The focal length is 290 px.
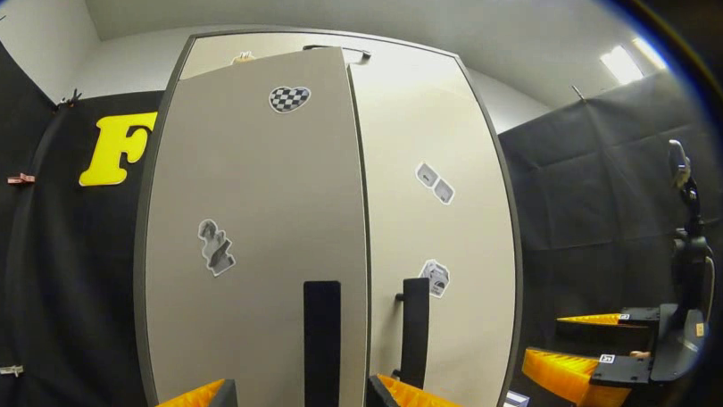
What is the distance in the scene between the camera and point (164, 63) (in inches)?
38.34

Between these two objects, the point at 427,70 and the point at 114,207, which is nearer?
the point at 427,70

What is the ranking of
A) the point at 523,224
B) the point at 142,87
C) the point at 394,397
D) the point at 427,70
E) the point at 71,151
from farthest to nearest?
the point at 523,224, the point at 142,87, the point at 71,151, the point at 427,70, the point at 394,397

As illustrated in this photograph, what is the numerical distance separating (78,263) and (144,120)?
60.1cm

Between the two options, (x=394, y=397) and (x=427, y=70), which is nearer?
(x=394, y=397)

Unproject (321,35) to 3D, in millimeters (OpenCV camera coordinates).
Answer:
(-51, -377, 466)

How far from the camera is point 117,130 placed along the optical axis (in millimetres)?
698

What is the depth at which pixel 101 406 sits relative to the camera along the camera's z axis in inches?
14.38

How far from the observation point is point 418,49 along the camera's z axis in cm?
51.5

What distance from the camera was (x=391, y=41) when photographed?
0.501 metres

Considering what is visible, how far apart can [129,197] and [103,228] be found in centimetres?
14.0

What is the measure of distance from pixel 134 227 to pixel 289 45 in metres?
0.710

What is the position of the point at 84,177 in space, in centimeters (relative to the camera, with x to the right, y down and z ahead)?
(-86.2, -14.9, 59.3)

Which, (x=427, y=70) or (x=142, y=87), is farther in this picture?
(x=142, y=87)

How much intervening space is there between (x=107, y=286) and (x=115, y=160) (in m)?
0.470

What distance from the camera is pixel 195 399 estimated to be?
0.288 ft

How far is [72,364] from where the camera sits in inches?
14.85

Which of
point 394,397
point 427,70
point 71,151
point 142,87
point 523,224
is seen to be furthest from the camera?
point 523,224

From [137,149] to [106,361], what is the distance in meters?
0.797

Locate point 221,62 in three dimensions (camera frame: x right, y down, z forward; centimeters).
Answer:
(-21.8, -29.4, 40.0)

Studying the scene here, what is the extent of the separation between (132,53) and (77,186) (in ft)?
3.180

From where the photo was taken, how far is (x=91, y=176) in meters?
0.609

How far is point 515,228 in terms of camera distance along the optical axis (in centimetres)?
37.9
